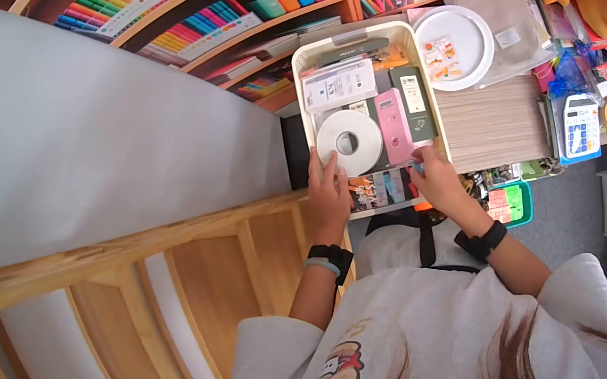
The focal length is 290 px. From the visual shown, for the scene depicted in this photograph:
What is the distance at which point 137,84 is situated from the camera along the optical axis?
1.831ft

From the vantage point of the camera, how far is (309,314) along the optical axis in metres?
0.401

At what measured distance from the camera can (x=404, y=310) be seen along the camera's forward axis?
0.265 meters

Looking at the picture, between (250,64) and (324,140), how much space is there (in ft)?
1.333

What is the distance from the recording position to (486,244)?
1.108ft

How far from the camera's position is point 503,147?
1.676ft

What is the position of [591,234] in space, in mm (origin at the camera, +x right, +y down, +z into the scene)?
(1568, 316, 1004)

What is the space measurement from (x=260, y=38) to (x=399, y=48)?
34.1cm

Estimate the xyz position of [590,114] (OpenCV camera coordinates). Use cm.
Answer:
(62.3, -15.6, 38.6)

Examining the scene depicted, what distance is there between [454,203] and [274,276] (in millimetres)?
602

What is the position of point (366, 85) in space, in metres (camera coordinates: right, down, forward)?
(0.111, -0.191, 0.498)

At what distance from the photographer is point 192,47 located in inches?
23.00

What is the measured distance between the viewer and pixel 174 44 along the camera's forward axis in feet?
1.792

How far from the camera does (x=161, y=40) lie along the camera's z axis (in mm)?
510

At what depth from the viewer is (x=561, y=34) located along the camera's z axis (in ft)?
1.203

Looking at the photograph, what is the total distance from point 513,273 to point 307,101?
18.37 inches

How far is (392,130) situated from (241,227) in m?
0.320
